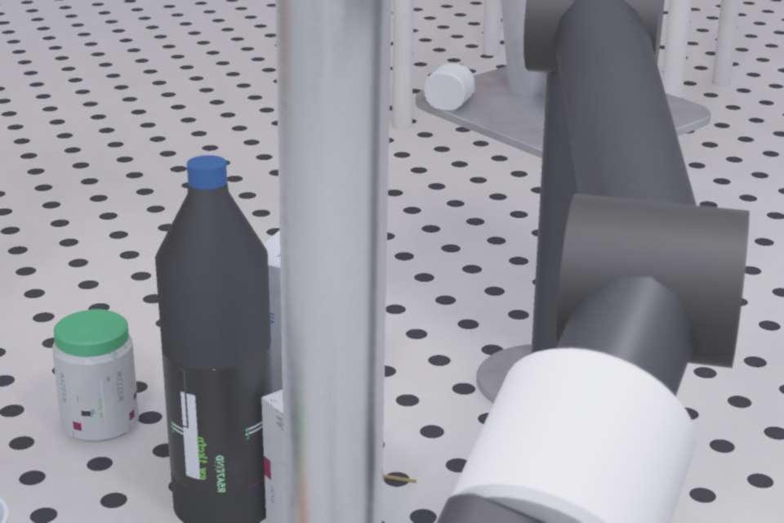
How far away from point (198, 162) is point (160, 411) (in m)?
0.350

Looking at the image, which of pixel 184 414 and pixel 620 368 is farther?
pixel 184 414

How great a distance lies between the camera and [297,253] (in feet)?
2.674

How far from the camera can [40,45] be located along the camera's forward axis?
7.785 feet

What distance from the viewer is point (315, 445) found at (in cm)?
86.7

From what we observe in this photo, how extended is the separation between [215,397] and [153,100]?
3.589 feet

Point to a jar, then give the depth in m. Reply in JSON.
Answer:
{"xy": [95, 375], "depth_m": 1.259}

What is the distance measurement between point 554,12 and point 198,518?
60.0 cm

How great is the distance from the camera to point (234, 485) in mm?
1157

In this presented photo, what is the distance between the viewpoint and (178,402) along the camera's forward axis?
3.713ft

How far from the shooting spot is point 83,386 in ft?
4.143

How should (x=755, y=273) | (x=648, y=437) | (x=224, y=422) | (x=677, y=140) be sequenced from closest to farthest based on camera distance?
(x=648, y=437), (x=677, y=140), (x=224, y=422), (x=755, y=273)

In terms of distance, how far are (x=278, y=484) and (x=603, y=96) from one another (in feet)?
1.930

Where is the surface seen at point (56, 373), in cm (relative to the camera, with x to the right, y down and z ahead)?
(-30.1, 10.0, 127.6)

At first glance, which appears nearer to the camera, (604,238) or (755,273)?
(604,238)

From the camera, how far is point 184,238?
1.079 meters

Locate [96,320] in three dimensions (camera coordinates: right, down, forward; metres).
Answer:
(-0.267, 0.053, 1.284)

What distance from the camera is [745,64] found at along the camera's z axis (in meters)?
2.302
